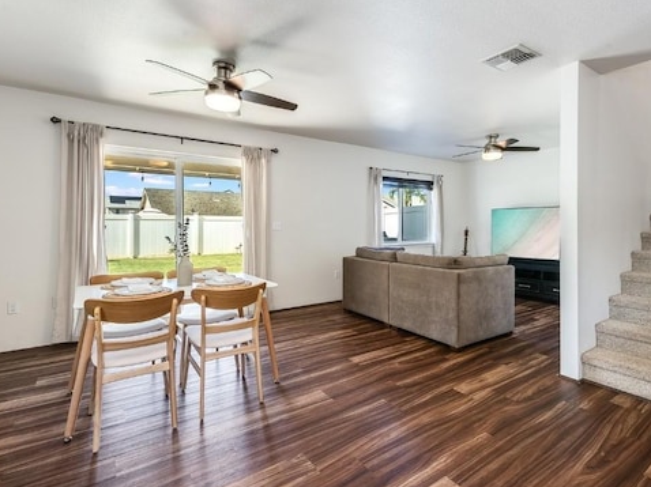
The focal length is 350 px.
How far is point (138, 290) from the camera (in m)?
2.38
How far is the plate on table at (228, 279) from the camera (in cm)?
275.4
